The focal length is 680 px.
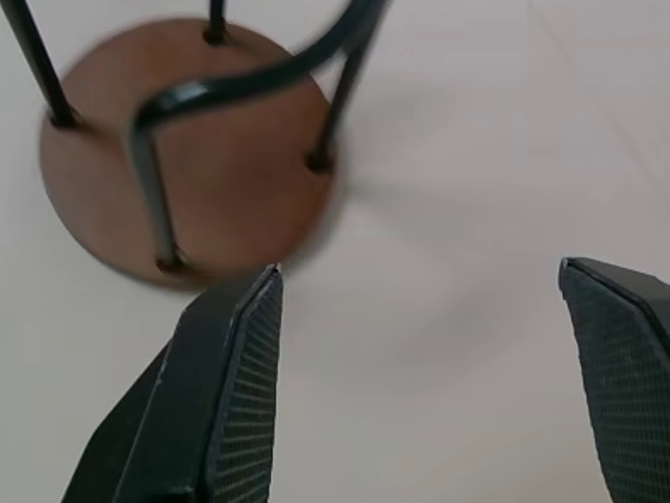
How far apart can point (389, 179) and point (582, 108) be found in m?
0.097

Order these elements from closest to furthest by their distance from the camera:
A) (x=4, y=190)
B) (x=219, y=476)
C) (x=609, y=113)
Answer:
(x=219, y=476) < (x=4, y=190) < (x=609, y=113)

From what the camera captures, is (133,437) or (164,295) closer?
(133,437)

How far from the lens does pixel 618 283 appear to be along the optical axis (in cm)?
8.4

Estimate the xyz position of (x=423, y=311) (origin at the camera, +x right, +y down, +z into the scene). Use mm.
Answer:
(30, 20, 230)

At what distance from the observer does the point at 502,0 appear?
0.924ft

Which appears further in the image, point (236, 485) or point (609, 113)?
point (609, 113)

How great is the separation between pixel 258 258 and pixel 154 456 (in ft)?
0.542

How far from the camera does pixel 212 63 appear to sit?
237mm

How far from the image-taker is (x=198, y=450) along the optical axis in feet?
0.210

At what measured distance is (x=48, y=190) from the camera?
0.721 ft

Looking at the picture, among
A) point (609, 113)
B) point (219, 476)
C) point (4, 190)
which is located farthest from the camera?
point (609, 113)

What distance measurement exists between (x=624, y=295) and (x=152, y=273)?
17.0 cm

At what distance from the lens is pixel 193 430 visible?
66 mm

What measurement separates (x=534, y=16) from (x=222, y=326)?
255 mm

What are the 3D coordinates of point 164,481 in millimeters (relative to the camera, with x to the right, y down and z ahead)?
(-15, 21, 62)

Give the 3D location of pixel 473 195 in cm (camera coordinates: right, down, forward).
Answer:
(5.2, -2.1, 25.0)

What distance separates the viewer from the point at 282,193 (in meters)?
0.237

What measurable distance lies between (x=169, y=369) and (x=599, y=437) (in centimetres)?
5.8

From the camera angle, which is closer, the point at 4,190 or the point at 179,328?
the point at 179,328

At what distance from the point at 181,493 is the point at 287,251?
17.1 centimetres

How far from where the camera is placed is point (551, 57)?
28.0cm

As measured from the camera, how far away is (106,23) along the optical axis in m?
0.234
